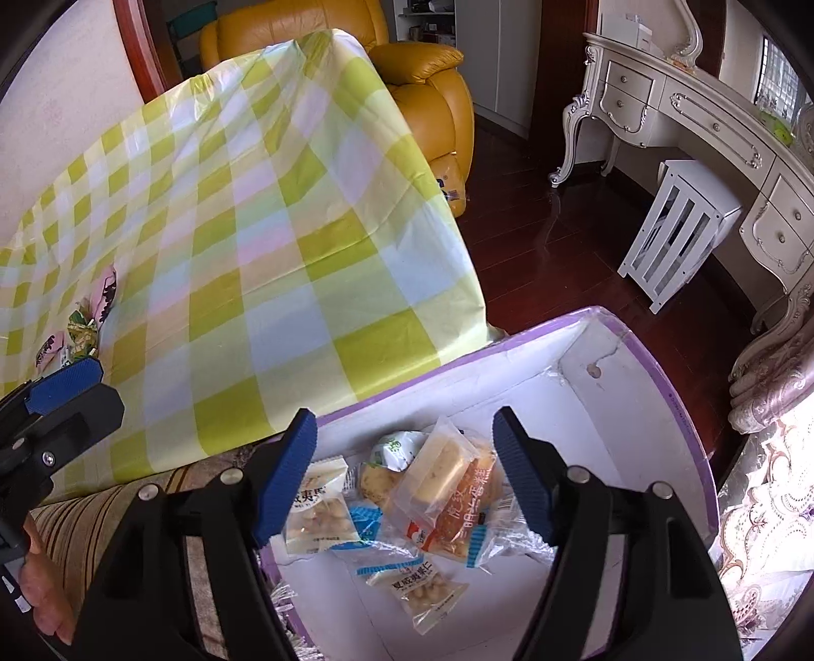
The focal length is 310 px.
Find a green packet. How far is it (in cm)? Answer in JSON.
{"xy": [395, 448], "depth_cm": 24.1}
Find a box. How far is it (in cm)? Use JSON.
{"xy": [662, 397], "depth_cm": 19.1}
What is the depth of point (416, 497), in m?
0.226
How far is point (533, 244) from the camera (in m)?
1.081
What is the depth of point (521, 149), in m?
1.487
